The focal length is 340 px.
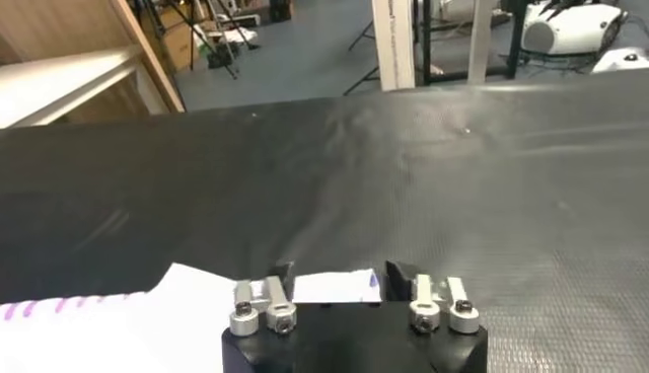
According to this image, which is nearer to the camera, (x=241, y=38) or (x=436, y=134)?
(x=436, y=134)

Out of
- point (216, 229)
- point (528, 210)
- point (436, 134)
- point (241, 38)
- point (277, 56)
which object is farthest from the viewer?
point (241, 38)

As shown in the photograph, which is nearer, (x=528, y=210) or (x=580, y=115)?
(x=528, y=210)

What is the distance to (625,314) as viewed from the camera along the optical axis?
188mm

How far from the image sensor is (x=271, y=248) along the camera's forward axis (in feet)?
0.913

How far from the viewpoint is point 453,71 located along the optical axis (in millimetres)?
2332

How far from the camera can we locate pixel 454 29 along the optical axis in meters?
2.982

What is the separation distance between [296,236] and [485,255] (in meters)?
0.147

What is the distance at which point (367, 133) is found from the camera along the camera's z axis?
387mm

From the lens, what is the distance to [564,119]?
0.337m

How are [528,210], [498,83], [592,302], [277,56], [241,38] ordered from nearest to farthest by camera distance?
[592,302] < [528,210] < [498,83] < [277,56] < [241,38]

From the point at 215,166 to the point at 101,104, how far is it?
1.427 meters

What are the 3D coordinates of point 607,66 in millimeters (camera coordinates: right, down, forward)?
(1237, -551, 1452)

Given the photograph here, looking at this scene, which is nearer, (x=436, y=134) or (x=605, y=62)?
(x=436, y=134)

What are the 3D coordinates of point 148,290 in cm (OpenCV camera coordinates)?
(-14.4, 8.0, 26.8)

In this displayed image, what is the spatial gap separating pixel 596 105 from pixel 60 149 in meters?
0.728

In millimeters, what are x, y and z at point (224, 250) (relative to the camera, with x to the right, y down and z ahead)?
(-87, 51, 286)

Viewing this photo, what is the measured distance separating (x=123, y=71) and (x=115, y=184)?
84.8 cm

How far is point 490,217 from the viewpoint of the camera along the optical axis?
0.260 m

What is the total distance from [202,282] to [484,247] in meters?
0.215

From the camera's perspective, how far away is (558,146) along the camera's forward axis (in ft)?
1.008

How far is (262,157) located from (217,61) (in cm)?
364.3

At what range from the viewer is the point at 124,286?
278mm
